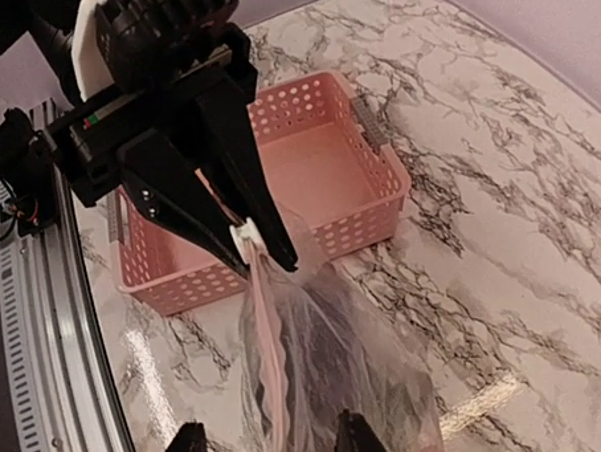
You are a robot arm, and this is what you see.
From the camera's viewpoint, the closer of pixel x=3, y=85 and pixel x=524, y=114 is pixel x=524, y=114.
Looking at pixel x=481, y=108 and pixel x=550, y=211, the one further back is pixel x=481, y=108.
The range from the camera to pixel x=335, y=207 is 513 millimetres.
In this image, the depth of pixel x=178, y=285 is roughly 414 millimetres.
